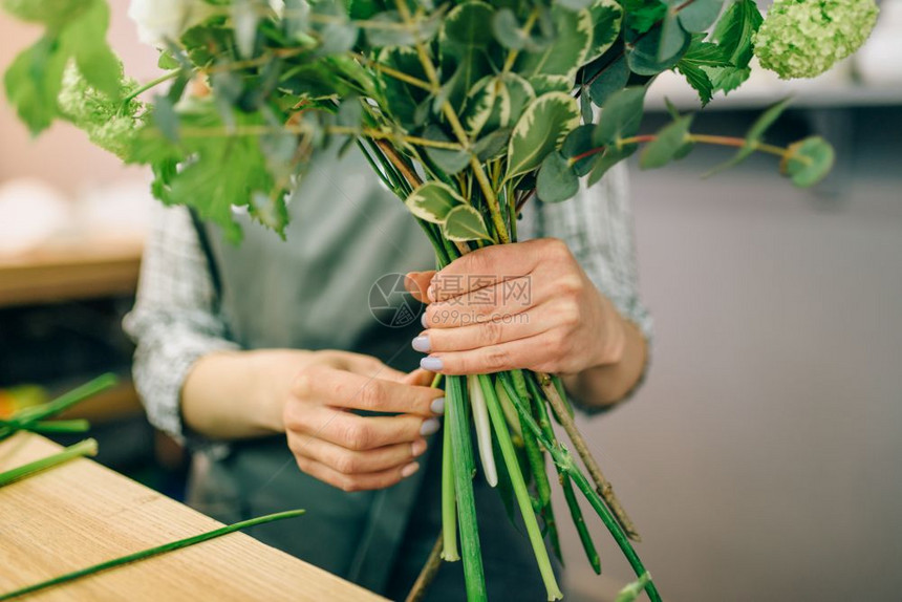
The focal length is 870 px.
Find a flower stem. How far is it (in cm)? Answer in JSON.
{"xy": [586, 454], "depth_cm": 44.6}
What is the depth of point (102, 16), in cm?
35.9
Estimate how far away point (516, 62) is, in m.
0.38
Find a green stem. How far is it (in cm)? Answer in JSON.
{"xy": [448, 499], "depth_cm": 46.3}
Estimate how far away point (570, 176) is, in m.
0.41
